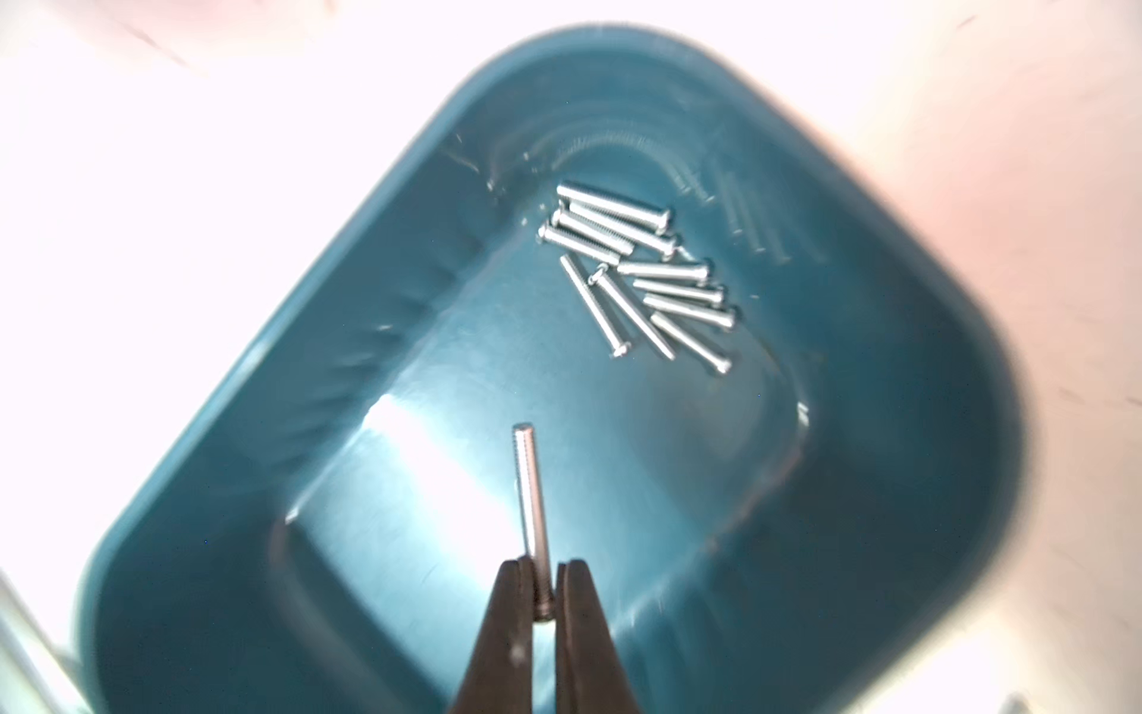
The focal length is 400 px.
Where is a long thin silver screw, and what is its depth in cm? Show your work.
Pixel: (620, 345)
Opposite edges: (568, 254), (623, 354)
Apparent span = sqrt((623 - 568)^2 + (354 - 254)^2) = 114 px
Physical span: about 4.3 cm
Distance = focal length * physical span / apparent span = 400 * 4.3 / 114 = 15.1 cm
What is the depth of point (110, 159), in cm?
17.9
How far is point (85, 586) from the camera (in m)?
0.115
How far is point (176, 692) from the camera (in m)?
0.130
